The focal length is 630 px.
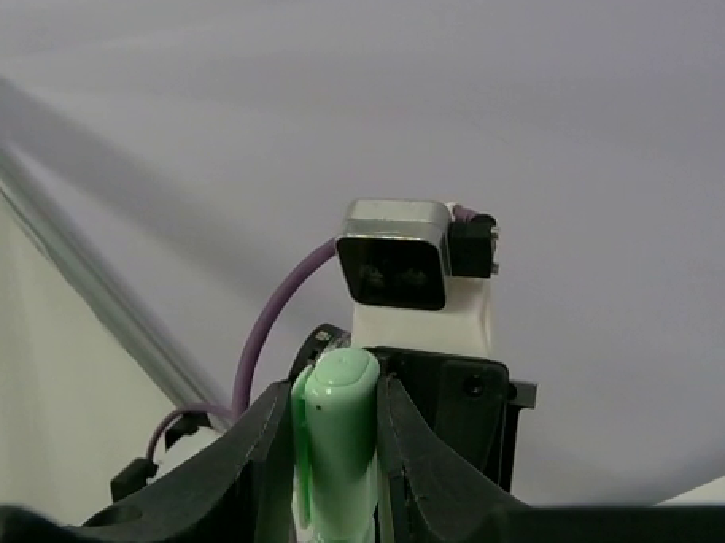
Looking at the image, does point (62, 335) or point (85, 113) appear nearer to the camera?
point (85, 113)

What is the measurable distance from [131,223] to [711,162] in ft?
2.004

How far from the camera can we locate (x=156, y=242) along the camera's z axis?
0.744 metres

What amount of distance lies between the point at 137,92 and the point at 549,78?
42.5 cm

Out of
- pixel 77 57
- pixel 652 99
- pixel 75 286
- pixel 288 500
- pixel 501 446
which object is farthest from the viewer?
pixel 75 286

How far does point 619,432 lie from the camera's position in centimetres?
65.6

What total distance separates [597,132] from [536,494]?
40.6 centimetres

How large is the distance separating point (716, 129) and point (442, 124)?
0.772ft

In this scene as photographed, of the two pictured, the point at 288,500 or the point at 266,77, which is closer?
the point at 288,500

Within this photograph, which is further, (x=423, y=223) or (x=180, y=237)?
(x=180, y=237)

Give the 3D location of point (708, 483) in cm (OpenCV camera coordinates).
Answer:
(34.0, 20.9, 60.2)

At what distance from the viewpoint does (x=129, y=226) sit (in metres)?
0.749

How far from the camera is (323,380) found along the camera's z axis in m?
0.135

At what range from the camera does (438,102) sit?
59.8 centimetres

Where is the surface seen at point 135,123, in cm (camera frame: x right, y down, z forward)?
(-24.9, -16.3, 69.9)

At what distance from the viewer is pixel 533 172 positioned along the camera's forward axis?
59.8 centimetres

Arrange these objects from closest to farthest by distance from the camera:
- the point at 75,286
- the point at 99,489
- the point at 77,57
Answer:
the point at 77,57 → the point at 75,286 → the point at 99,489

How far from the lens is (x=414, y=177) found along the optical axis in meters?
0.629

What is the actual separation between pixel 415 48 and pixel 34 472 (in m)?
0.787

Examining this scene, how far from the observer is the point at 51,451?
86.8 centimetres

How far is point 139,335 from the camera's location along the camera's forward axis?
2.497 ft

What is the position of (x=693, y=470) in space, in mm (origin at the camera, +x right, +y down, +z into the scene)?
(348, 209, 644)

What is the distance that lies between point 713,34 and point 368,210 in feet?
1.416
